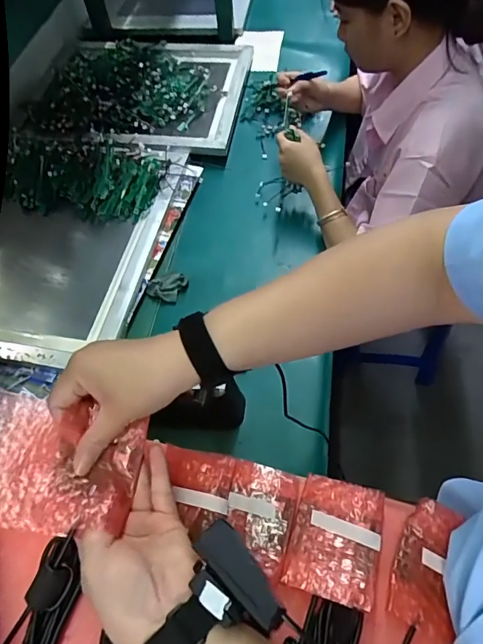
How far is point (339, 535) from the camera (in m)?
0.35
